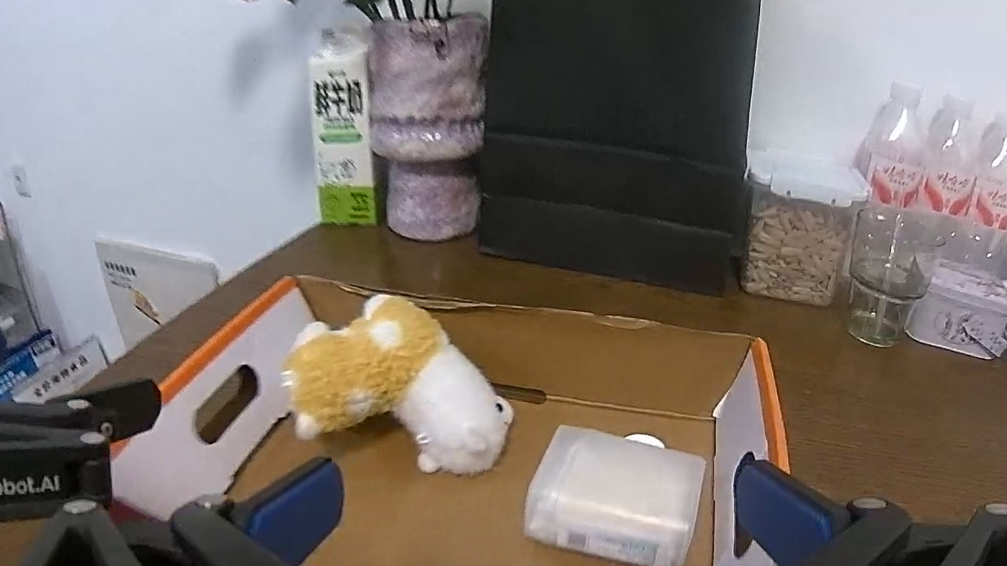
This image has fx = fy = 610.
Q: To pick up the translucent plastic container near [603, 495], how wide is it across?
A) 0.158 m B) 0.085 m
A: B
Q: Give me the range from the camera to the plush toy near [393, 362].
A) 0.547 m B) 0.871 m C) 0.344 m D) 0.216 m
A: C
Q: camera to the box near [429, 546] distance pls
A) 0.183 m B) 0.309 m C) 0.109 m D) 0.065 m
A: B
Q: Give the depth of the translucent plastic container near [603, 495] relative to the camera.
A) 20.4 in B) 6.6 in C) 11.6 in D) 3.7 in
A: C
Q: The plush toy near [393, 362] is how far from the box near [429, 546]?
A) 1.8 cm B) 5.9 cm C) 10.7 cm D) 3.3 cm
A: C
